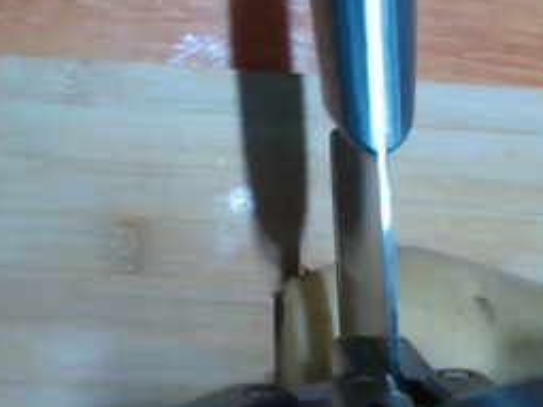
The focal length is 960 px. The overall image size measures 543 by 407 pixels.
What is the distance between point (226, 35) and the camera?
1.164 ft

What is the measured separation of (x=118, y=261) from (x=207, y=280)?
0.031 meters

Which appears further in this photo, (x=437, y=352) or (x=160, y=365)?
(x=160, y=365)

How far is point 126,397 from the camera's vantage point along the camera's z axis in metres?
0.326

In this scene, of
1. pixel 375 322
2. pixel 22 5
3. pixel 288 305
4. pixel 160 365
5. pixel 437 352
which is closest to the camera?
pixel 375 322

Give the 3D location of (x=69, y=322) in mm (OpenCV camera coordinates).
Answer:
(-69, 40, 326)

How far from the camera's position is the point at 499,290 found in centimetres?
29.3

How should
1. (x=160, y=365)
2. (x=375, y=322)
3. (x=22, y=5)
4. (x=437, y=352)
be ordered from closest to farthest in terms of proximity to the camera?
(x=375, y=322), (x=437, y=352), (x=160, y=365), (x=22, y=5)

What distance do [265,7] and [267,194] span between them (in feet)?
0.241

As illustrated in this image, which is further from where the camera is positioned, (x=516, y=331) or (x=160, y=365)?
(x=160, y=365)

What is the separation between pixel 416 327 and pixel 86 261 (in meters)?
0.116

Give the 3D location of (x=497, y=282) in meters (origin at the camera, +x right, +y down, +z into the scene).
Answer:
(0.067, 0.023, 0.296)

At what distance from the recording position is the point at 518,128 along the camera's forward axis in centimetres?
34.5

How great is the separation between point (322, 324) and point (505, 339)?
0.169 feet

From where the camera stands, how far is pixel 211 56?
0.354 m

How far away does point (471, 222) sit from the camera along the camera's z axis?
0.341m

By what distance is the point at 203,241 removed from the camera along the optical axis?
0.332m

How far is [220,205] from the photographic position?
33.4 centimetres

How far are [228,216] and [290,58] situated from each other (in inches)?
2.60

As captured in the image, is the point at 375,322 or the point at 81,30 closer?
the point at 375,322

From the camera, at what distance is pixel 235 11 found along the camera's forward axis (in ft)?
1.167

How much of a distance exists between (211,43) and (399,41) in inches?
6.84

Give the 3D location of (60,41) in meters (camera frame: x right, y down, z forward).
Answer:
(-0.078, -0.060, 0.349)
